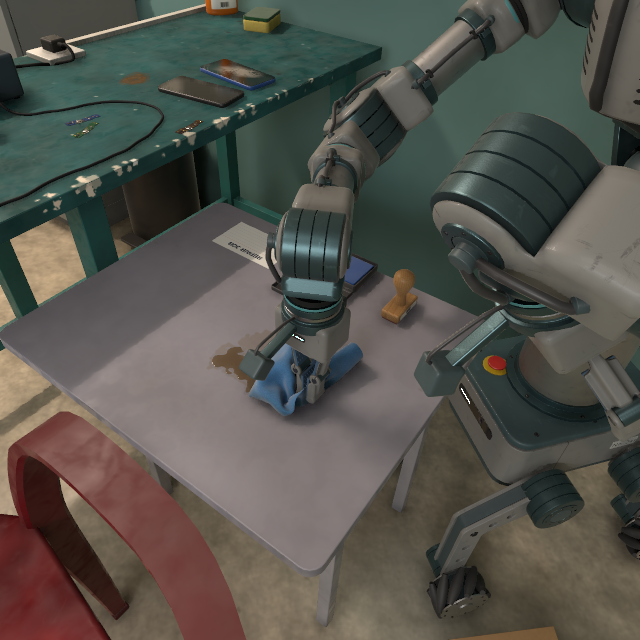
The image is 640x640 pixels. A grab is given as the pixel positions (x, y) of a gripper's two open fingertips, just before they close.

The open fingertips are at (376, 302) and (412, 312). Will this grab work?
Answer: No

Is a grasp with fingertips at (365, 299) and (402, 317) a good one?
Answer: No

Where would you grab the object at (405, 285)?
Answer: [[388, 281], [418, 295]]

